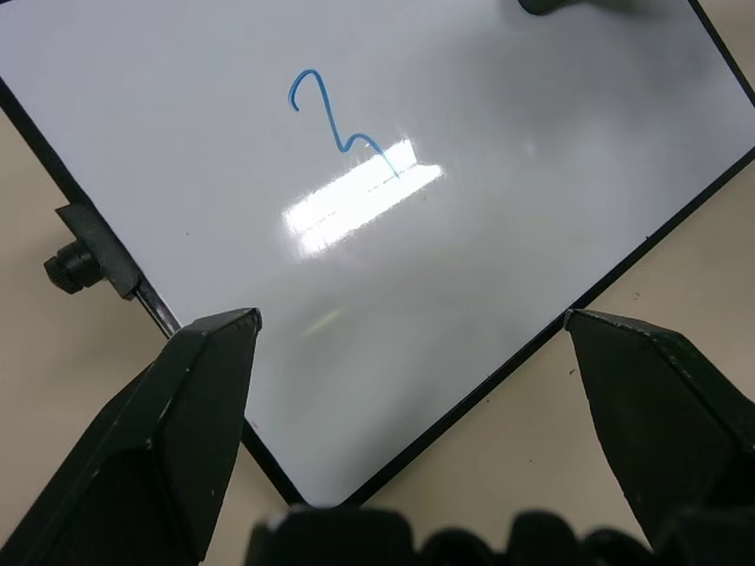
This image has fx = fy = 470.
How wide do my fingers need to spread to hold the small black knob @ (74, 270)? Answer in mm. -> Best guess: 13 mm.
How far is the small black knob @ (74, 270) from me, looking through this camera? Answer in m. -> Approximately 0.135 m.
